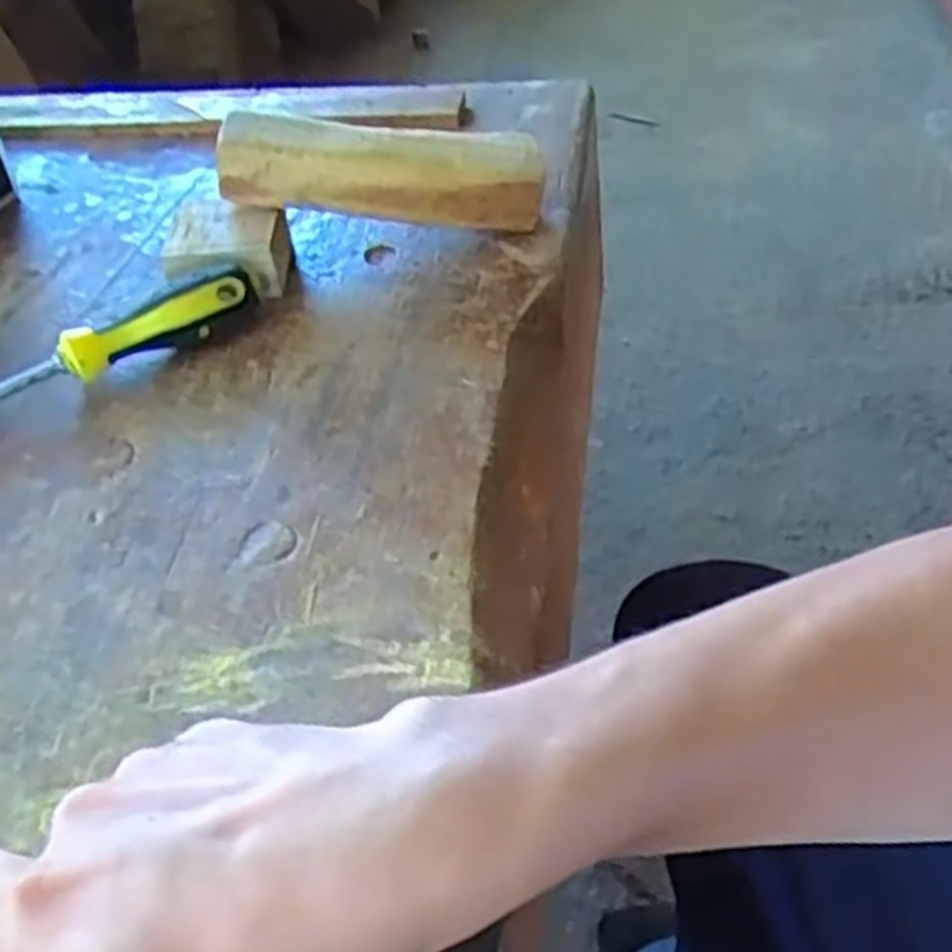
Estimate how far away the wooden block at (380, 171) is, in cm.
56.6
